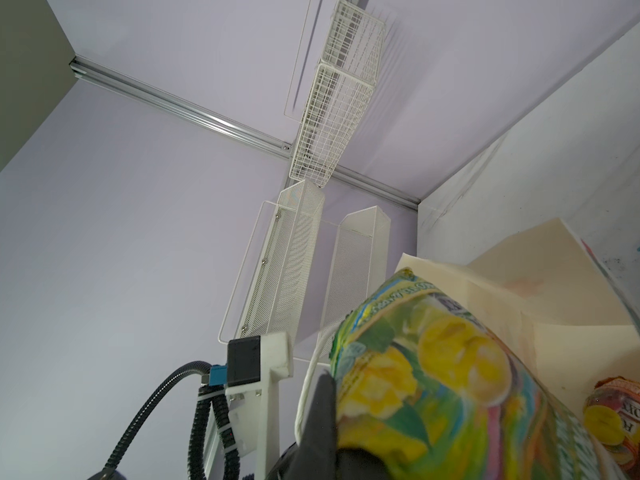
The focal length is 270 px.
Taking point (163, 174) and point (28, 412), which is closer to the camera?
point (28, 412)

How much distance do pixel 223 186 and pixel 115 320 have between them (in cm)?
33.8

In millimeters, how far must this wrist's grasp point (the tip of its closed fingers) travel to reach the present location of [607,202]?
444

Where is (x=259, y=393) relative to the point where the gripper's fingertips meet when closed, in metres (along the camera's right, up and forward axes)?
(-0.055, -0.073, 0.137)

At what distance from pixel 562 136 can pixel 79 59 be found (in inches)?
40.21

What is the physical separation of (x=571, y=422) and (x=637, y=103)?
1.515 ft

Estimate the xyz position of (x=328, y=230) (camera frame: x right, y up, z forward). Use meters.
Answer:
(0.023, 0.025, 0.711)

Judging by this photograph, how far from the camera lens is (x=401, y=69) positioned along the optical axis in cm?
50.9

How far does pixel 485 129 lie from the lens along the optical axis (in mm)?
569

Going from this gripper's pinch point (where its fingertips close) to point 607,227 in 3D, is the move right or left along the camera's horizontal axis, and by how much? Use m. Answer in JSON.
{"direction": "right", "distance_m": 0.360}

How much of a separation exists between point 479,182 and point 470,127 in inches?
4.63

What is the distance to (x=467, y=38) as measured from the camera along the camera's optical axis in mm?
436

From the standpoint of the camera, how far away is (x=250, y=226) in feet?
2.186

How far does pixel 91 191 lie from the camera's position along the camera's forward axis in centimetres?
59.9

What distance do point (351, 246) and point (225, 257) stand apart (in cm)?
30.4

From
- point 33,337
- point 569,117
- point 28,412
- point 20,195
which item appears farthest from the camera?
point 20,195

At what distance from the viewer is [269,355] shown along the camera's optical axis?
0.211 metres

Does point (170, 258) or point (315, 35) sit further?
point (170, 258)

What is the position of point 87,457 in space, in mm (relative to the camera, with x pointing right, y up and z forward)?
(-374, -329, 466)

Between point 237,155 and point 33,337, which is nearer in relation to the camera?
point 33,337

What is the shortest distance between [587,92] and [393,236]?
1.567 ft

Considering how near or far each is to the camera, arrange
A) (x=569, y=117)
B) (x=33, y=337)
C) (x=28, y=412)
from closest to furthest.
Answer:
1. (x=569, y=117)
2. (x=28, y=412)
3. (x=33, y=337)

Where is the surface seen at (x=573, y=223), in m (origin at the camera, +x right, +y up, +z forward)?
(0.359, 0.021, 0.361)

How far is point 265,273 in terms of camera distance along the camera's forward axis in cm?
62.0

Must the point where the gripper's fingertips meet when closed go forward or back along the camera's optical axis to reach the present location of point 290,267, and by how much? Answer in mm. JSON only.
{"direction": "forward", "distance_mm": 405}

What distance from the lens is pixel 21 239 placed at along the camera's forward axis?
540 mm

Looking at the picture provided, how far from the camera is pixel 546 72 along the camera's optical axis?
447mm
